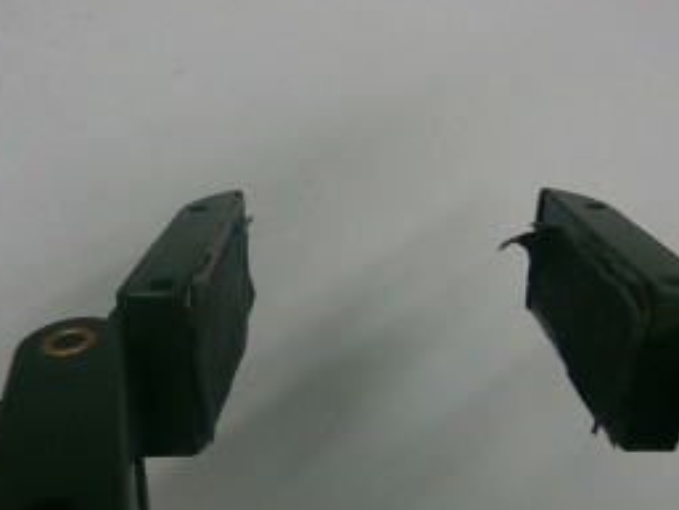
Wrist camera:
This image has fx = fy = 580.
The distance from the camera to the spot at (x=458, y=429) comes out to 13 centimeters.
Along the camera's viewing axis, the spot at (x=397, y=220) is 15 centimeters out.
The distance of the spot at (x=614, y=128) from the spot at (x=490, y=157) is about 4 centimeters.
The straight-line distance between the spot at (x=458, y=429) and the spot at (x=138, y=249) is 8 centimeters.
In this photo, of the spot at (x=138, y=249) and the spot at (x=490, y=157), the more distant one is the spot at (x=490, y=157).
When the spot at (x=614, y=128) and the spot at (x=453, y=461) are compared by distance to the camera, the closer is the spot at (x=453, y=461).
